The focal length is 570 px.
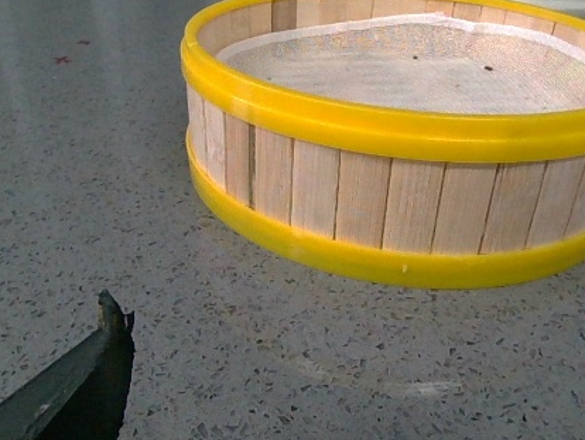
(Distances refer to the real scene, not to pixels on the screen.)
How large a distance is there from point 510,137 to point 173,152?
0.180m

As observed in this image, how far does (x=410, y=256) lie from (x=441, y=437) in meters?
0.067

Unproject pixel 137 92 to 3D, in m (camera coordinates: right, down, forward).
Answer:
(-0.101, -0.083, 0.373)

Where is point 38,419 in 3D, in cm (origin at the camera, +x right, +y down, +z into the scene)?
(-3.3, 2.6, 7.3)

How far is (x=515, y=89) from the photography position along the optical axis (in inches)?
12.40

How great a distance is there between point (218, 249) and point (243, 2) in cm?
16.2

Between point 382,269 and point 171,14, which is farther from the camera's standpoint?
point 171,14

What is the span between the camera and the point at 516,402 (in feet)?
0.534

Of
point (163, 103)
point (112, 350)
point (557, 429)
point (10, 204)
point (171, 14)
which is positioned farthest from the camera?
point (171, 14)

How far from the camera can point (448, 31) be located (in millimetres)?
357

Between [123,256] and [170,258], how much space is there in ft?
0.059

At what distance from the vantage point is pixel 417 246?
20.0cm

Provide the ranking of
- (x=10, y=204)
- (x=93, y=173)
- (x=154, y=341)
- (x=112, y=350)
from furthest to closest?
(x=93, y=173), (x=10, y=204), (x=154, y=341), (x=112, y=350)

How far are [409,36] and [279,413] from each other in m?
0.279

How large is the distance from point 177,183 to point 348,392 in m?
0.144

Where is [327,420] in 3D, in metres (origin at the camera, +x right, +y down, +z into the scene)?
(0.010, 0.056, 0.157)

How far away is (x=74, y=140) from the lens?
309 mm

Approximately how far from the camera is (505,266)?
0.668ft

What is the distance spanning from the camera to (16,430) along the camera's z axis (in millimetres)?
71

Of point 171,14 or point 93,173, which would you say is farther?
point 171,14

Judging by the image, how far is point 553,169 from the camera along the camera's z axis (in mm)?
187

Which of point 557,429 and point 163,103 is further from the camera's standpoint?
point 163,103

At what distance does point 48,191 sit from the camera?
26.2 centimetres
